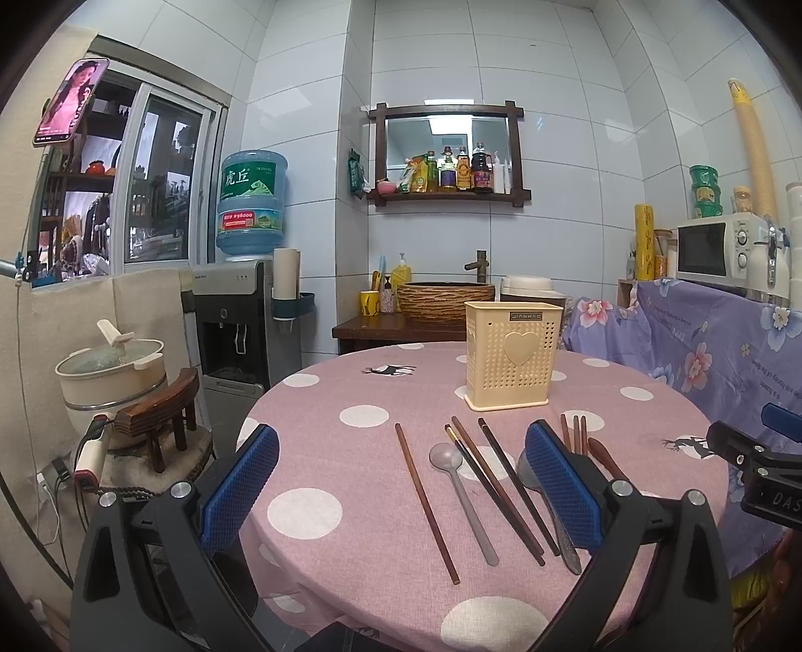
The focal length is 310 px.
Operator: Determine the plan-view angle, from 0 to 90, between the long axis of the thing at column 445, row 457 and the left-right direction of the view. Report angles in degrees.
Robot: approximately 76 deg
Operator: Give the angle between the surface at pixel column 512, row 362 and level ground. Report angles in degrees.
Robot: approximately 85 deg
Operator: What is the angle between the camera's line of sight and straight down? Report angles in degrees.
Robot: approximately 79 deg
